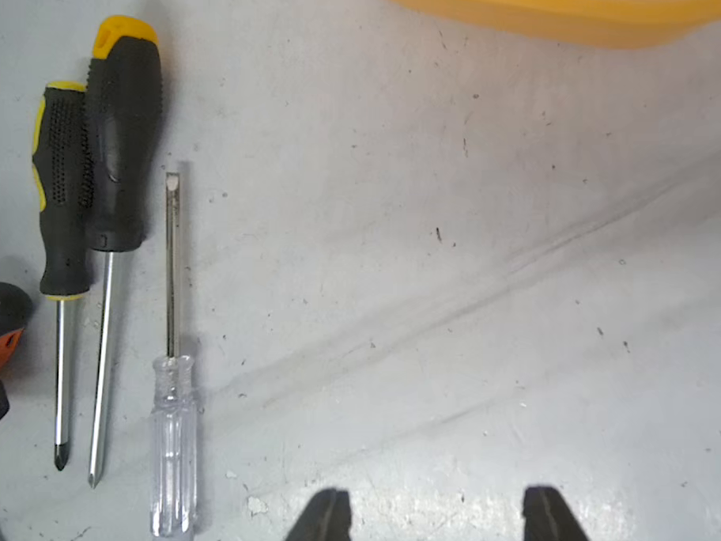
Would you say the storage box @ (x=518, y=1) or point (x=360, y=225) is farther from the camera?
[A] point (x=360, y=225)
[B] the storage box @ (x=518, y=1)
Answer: [A] point (x=360, y=225)
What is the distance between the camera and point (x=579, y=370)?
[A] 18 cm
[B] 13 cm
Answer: [A] 18 cm
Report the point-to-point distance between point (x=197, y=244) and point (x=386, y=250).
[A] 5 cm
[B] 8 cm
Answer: [B] 8 cm
